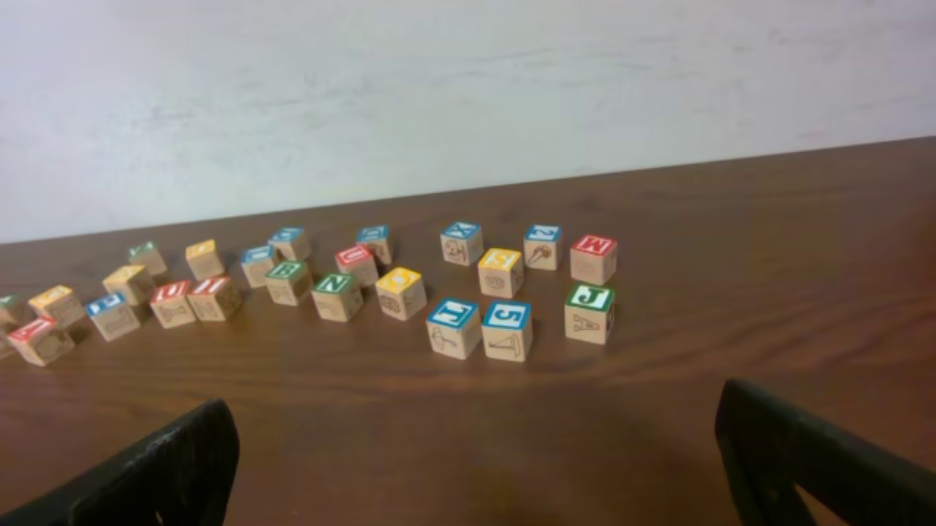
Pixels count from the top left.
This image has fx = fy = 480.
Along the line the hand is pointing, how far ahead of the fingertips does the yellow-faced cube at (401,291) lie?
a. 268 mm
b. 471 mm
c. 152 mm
a
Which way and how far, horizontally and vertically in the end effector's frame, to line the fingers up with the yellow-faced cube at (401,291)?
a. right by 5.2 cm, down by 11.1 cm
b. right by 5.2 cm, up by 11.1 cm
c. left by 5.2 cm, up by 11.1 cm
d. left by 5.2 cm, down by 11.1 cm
d
